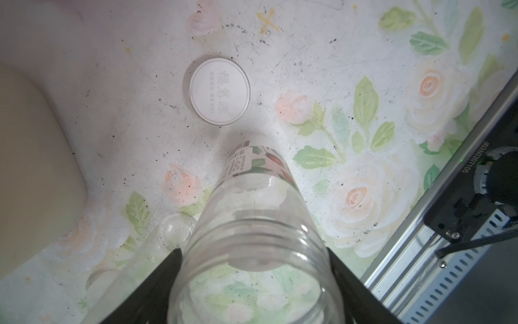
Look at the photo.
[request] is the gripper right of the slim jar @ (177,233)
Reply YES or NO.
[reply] YES.
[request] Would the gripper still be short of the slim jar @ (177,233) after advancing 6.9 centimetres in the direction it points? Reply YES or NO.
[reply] YES.
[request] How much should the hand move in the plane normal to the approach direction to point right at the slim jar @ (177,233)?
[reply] Left by 9.7 centimetres, down by 9.8 centimetres.
